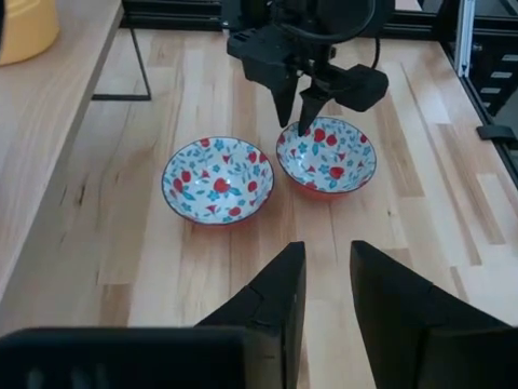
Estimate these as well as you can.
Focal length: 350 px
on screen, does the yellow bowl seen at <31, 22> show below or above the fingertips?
above

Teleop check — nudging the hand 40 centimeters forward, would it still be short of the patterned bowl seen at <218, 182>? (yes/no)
no

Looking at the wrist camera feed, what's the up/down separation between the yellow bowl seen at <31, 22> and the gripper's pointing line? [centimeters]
9.7 centimeters up

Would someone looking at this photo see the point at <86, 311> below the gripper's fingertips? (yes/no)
yes

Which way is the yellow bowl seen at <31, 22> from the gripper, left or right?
left

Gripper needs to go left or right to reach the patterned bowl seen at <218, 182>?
left

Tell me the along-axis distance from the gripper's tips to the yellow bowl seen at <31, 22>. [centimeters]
23.9 centimeters

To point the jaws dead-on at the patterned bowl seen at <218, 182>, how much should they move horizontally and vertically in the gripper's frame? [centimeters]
11.1 centimeters left, then 7.3 centimeters down

